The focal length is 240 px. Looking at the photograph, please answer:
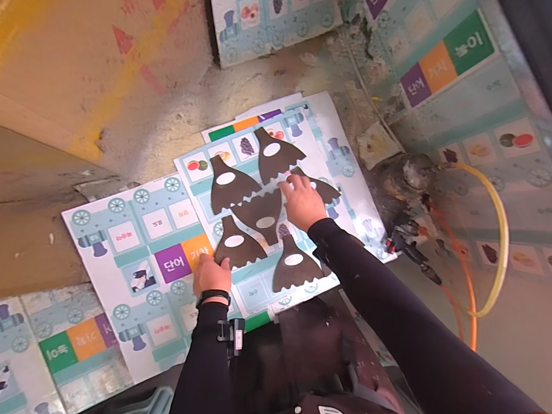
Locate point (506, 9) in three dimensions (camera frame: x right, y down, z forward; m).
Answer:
(0.366, -0.313, 0.376)

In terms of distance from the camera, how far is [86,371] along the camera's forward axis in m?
0.59

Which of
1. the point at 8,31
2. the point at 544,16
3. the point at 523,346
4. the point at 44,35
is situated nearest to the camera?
the point at 8,31

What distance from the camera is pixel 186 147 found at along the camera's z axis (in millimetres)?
627

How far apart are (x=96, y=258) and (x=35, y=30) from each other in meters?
0.49

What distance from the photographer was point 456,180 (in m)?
0.58

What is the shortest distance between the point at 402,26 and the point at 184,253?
0.76m

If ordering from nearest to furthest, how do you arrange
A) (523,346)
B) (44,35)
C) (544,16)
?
(44,35), (544,16), (523,346)

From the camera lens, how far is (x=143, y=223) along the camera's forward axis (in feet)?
2.00

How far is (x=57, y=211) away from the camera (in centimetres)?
59.0

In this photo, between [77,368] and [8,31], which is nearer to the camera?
[8,31]

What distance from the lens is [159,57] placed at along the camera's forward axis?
477 millimetres

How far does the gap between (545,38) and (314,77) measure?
454 millimetres

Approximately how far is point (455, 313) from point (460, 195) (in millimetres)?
352

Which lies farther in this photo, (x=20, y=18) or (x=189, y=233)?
(x=189, y=233)

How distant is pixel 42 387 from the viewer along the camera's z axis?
578 millimetres

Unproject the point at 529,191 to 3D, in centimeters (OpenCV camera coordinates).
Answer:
(47.6, -2.9, 44.4)

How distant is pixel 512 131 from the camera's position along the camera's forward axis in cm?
43.6

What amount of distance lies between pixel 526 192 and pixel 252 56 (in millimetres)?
698

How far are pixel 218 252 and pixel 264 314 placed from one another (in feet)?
0.67

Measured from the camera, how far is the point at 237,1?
21.11 inches

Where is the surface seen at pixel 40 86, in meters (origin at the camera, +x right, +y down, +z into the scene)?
(-0.309, -0.158, 0.311)
